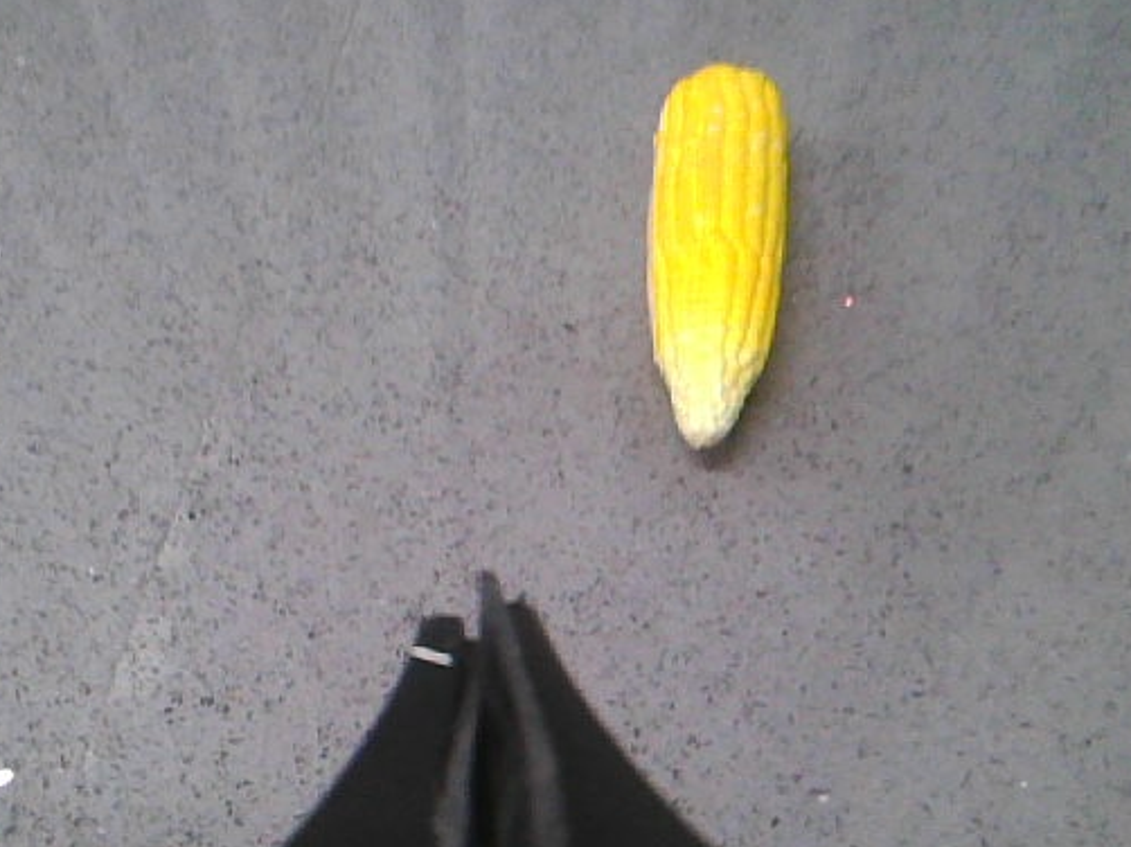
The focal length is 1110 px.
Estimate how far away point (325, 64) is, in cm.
54.3
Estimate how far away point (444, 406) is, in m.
0.394
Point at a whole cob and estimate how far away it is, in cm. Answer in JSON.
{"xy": [719, 246], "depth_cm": 38.5}
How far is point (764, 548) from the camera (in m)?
0.352
